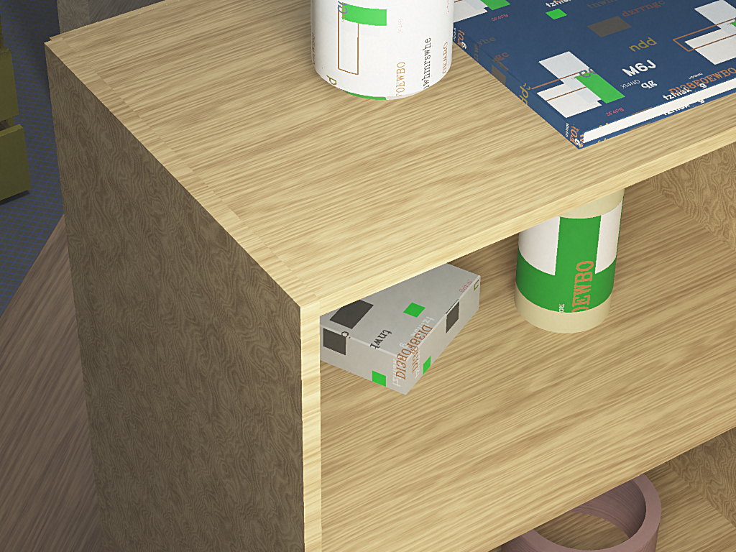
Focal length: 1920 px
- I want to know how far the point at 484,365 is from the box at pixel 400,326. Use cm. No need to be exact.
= 5
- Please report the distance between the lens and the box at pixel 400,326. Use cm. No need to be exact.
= 102
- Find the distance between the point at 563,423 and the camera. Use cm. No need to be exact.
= 100
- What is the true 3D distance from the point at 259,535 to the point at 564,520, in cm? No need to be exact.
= 36
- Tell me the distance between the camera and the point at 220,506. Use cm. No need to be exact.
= 93
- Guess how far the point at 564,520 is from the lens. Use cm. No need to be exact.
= 121
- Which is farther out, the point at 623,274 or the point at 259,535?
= point at 623,274
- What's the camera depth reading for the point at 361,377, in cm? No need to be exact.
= 102
